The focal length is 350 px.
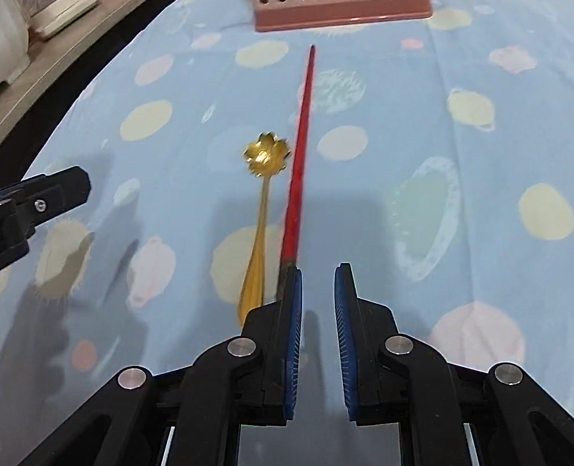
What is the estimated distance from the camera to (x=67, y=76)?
1.261 feet

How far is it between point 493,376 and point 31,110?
0.504 m

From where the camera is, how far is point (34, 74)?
14.39 inches

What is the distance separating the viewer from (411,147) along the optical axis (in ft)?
0.638

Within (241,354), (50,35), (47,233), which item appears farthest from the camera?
(50,35)

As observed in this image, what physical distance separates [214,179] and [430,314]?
0.486 feet

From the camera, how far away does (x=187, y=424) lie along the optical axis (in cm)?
5.8

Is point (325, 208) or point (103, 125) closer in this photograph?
point (325, 208)

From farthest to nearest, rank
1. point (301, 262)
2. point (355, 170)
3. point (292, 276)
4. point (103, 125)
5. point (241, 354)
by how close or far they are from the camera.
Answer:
1. point (103, 125)
2. point (355, 170)
3. point (301, 262)
4. point (292, 276)
5. point (241, 354)

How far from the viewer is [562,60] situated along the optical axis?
203 millimetres

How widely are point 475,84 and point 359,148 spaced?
10.4 centimetres

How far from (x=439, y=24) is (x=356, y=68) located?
0.109 metres

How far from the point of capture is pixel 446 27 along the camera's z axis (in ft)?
0.850

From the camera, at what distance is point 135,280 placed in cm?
19.3

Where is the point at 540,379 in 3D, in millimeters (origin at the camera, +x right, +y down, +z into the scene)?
(104, 66, 113)

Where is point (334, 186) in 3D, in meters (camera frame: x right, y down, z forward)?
(0.026, -0.026, 0.194)

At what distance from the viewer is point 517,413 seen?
53 mm

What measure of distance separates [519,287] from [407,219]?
0.216ft

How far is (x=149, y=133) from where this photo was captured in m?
0.266

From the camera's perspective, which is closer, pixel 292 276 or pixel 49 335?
pixel 292 276

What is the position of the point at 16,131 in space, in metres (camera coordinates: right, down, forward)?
(-0.346, -0.112, 0.341)

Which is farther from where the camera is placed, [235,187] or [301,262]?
[235,187]

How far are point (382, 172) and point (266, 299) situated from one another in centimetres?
9.3
